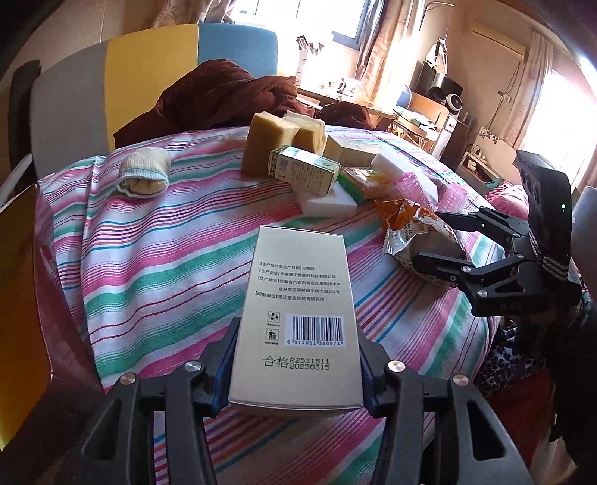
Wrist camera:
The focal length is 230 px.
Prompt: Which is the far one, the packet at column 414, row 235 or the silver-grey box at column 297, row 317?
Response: packet

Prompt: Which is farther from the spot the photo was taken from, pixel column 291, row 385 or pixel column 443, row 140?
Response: pixel column 443, row 140

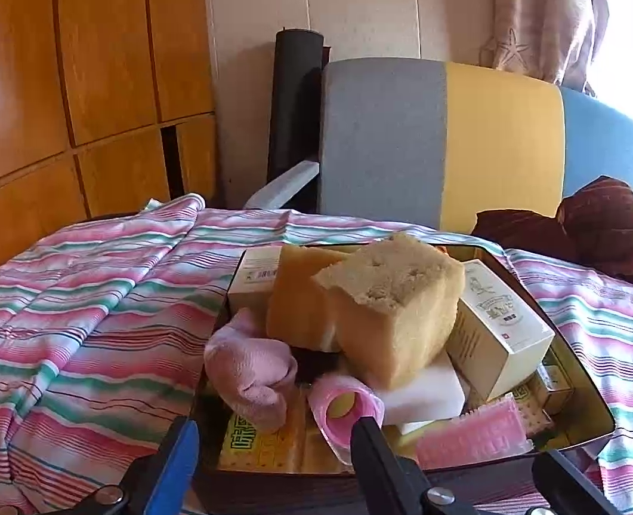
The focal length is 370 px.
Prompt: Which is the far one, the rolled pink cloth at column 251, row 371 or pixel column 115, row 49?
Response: pixel column 115, row 49

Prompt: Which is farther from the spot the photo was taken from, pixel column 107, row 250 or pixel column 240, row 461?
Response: pixel column 107, row 250

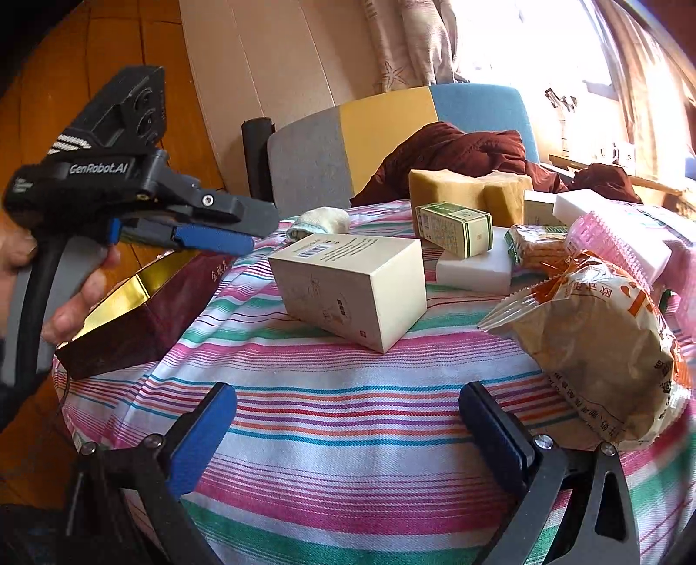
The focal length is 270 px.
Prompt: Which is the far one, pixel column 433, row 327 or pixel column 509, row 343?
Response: pixel column 433, row 327

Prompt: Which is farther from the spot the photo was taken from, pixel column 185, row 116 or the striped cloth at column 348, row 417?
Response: pixel column 185, row 116

